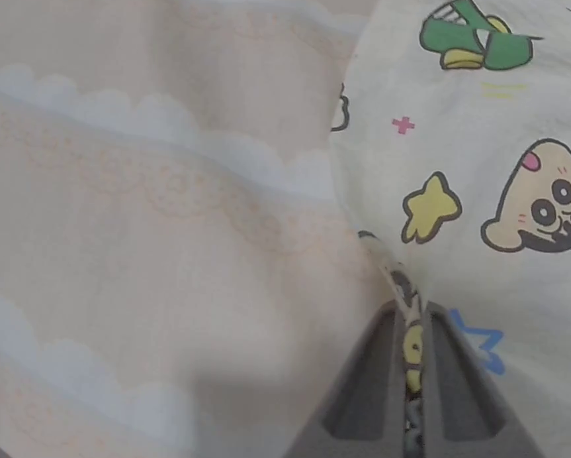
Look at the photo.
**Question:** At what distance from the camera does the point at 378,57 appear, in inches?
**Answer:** 4.4 inches

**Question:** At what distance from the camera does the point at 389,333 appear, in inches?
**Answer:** 3.2 inches

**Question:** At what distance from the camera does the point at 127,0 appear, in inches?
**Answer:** 5.5 inches

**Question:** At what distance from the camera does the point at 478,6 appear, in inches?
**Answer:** 4.1 inches

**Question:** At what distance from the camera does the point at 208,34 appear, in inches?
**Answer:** 5.1 inches

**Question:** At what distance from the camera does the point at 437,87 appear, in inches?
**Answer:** 4.1 inches

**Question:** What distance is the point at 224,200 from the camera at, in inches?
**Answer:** 4.2 inches

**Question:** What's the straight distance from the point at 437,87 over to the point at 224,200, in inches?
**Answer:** 3.2 inches

